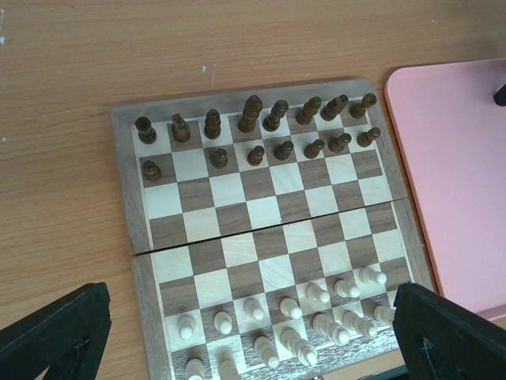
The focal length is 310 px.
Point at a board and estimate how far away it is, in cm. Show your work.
Position in the image: (239, 231)
Endpoints: (133, 253), (411, 214)
Size in pixels = √((411 − 133)² + (253 − 214)²) = 281 px
Physical size ≈ 28.4 cm
Distance = focal length × physical size ÷ size in pixels = 310 × 28.4 ÷ 281 = 31.3 cm
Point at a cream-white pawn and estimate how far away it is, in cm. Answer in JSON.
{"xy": [324, 324], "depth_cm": 27.7}
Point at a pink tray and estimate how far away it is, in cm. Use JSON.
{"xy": [448, 120], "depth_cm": 38.9}
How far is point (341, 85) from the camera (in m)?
0.346
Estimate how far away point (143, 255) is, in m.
0.276
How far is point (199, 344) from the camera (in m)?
0.271
